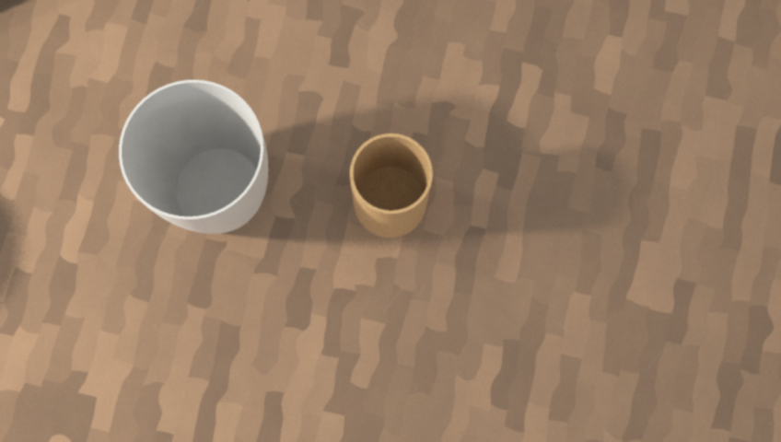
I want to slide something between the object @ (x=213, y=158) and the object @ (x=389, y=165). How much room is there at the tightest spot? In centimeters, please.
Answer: 4.3
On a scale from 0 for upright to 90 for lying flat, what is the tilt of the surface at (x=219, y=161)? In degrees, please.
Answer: 90
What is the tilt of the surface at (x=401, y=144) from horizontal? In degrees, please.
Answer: 90
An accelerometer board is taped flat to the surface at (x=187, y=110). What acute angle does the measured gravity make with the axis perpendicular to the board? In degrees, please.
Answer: 85
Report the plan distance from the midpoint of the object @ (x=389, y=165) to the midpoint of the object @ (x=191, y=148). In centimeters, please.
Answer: 9.8
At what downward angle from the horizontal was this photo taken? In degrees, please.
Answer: 79
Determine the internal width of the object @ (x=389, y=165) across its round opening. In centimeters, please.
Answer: 3.9
